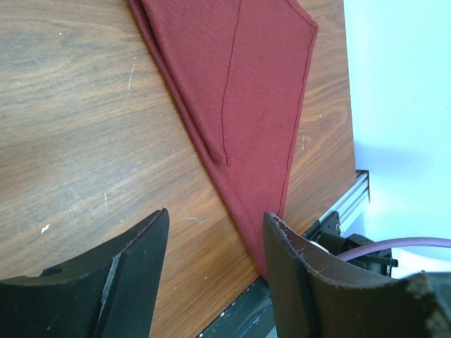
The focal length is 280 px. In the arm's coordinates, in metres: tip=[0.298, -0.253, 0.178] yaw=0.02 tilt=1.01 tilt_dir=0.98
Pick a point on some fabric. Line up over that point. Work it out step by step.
Fabric: pixel (232, 58)
Going straight down, the gripper lands at: (105, 186)
Offset right in the image ≈ 0.168 m
Offset up in the image ≈ 0.161 m
Image right, in the arm's axes = (cos(yaw), sin(yaw)) = (cos(0.02), sin(0.02)) = (1.000, 0.020)
Image up, in the arm's axes = (-sin(yaw), cos(yaw)) = (-0.020, 1.000)
Move = offset right · image right + offset up · image up = 0.168 · (1.000, 0.020) + 0.161 · (-0.020, 1.000) = (0.165, 0.164) m
New position = tip + move = (0.298, -0.253) + (0.165, 0.164) = (0.463, -0.089) m
Distance to move = √(0.165² + 0.164²) = 0.233 m
Lined up before moving (within 0.02 m)? 0.233 ≥ 0.02, so no
